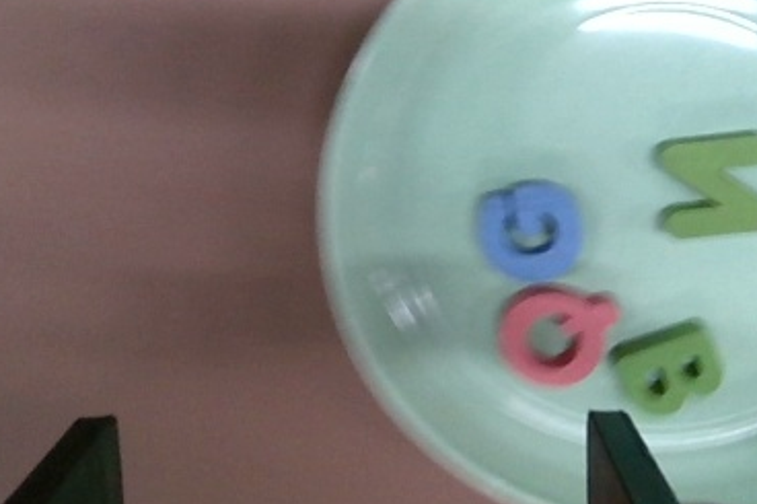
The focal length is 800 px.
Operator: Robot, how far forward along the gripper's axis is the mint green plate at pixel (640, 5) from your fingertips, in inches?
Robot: approx. 3.2 inches
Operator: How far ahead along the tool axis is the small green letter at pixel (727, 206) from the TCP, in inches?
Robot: approx. 3.0 inches
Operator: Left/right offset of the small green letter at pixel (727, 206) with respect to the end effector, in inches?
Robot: 4.2 inches right
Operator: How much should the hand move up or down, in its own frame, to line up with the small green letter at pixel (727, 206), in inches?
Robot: 1.2 inches up
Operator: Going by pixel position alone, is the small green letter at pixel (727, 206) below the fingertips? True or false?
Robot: false
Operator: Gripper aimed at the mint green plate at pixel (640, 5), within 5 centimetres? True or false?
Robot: false
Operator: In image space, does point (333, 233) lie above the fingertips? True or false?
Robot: true
